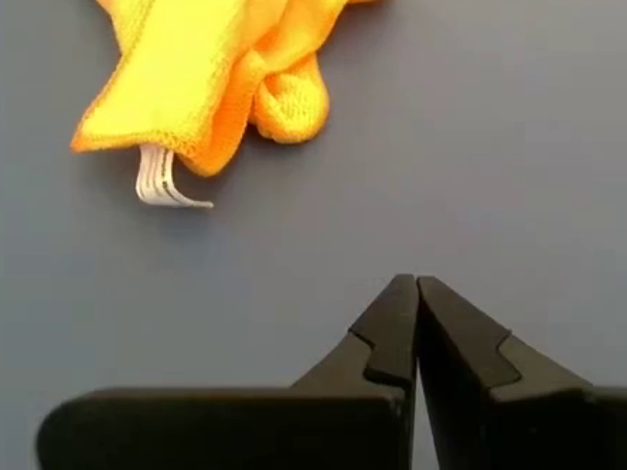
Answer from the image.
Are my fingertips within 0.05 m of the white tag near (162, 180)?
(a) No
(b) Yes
(a)
